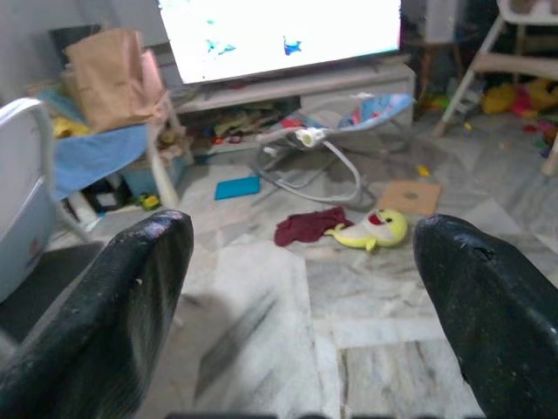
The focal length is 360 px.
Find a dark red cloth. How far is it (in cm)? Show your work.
Position in the image: (302, 227)
Endpoints: (274, 234), (347, 220)
Span in pixels = sqrt((347 - 274)^2 + (234 - 220)^2) = 74 px
Real span: about 26.9 cm
Depth = focal length * real span / span in pixels = 360 * 26.9 / 74 = 130.9 cm
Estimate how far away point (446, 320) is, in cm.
8.5
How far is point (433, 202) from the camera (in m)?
1.278
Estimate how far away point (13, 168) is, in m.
0.528
